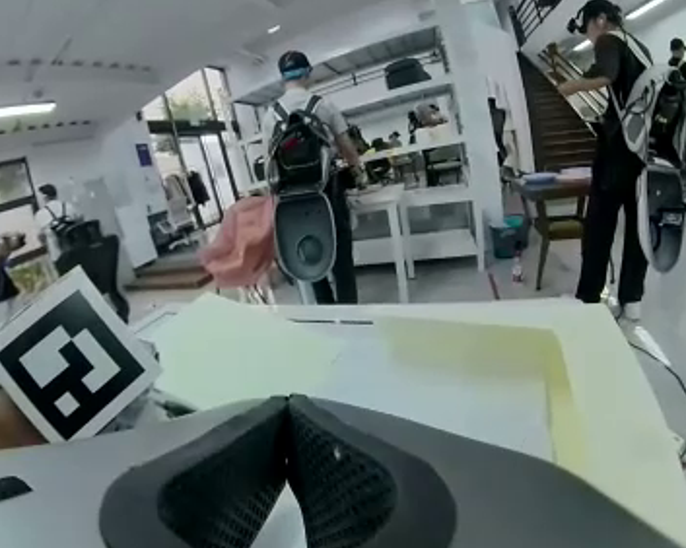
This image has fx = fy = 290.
1. how far between the spot at x=70, y=72 and the spot at x=181, y=271
[1] 2.75 meters
[2] 1.47 meters
[3] 5.16 meters
[4] 9.67 meters
1
2. how far between the spot at x=387, y=103 and the spot at x=545, y=193
[1] 2.06 meters
[2] 1.41 meters
2
3. how far between the spot at x=156, y=39 and the spot at x=158, y=76
[1] 0.15 meters
[2] 0.79 meters
[3] 0.26 meters
[4] 0.45 meters
2
4. Does the camera see the spot at x=181, y=271 from a shorter distance than the spot at x=545, y=193?
[1] Yes
[2] No
2
5. Depth-wise, which is further back, the spot at x=70, y=72 or the spot at x=158, y=76?
[1] the spot at x=70, y=72
[2] the spot at x=158, y=76
2
6. Looking at this photo, what's the depth of the spot at x=156, y=39?
[1] 0.23 meters
[2] 2.13 meters
[3] 0.48 meters
[4] 1.01 meters
2
7. How far does the spot at x=362, y=271 lie from the point of view of this shot?
[1] 8.60 meters
[2] 1.51 meters
[3] 2.70 meters
[4] 4.82 meters
3
